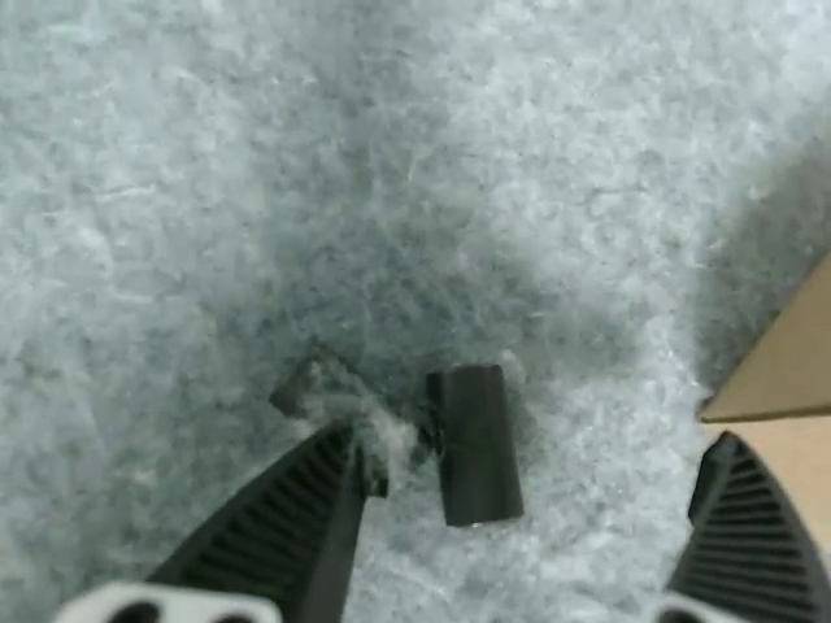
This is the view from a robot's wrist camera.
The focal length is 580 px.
**depth from camera for the sleeve near (474,444)
1) 12 cm 2) 6 cm 3) 3 cm**
1

**What is the true length of the sleeve near (474,444), not its size in pixels? Round it.**
3 cm

**Could a parallel gripper set to 3 cm close around the sleeve near (474,444)?
1) No 2) Yes**
2

